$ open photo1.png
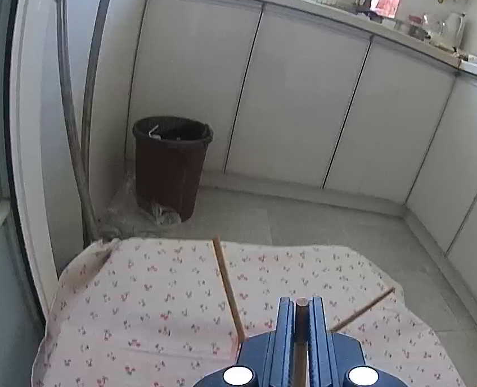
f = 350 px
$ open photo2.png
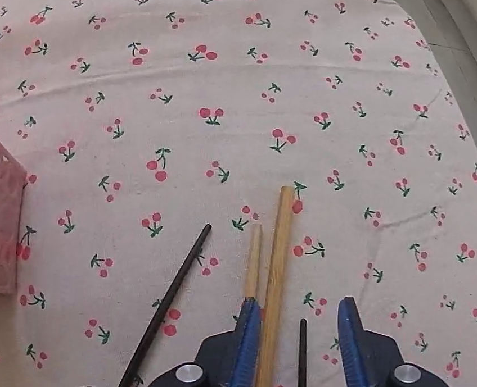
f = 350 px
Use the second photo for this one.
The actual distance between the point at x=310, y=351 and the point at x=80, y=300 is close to 122 mm.
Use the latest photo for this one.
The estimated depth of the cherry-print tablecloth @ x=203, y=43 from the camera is 209 mm.
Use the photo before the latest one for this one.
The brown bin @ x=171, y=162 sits 1018 mm from the camera.
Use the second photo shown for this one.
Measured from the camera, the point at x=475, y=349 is 175 mm away.
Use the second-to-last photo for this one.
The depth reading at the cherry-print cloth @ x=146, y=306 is 487 mm.
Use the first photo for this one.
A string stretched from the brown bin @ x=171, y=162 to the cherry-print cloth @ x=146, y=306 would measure 594 mm.
